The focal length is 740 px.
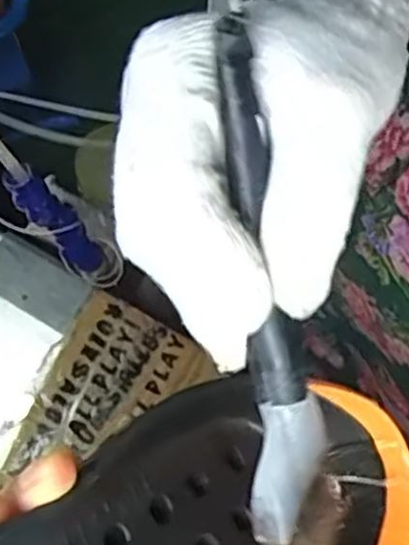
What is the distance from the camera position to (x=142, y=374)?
1.946 ft

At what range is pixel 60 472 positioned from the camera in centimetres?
20.7

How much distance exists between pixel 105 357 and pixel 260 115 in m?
0.402

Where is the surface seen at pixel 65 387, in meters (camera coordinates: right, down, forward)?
(-0.109, 0.087, 0.588)

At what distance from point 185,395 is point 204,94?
9.8 centimetres

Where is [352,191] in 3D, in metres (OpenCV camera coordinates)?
(0.043, -0.024, 0.218)

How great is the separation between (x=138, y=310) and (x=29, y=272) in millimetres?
92

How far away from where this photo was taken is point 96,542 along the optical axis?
0.702 ft

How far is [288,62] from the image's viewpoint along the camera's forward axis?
0.729ft

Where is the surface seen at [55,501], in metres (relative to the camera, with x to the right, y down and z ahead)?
(-0.040, 0.059, 0.204)

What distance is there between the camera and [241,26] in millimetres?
218

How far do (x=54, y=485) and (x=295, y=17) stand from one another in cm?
15.5

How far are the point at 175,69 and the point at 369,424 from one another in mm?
133

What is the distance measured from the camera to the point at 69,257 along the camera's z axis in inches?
21.76

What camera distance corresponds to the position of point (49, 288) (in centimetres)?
59.3

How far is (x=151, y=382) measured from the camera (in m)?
0.591

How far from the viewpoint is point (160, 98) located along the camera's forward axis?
22.1 cm
